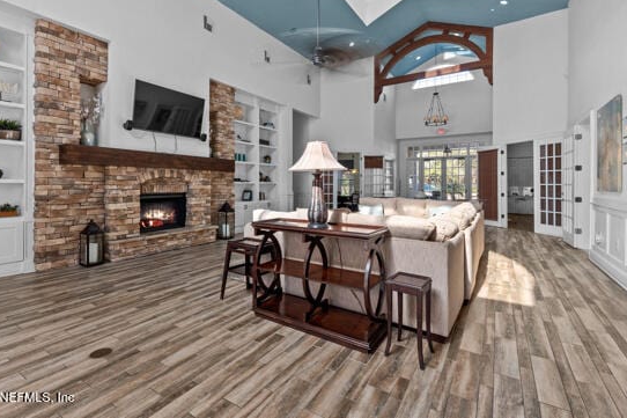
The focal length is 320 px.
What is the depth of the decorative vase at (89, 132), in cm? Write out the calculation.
Endpoints: (88, 121), (87, 145)
Real span ≈ 34.3 cm
Apparent span = sqrt((88 - 87)^2 + (145 - 121)^2) = 24 px
Distance from the camera = focal length * real span / apparent span = 320 * 34.3 / 24 = 457.3 cm
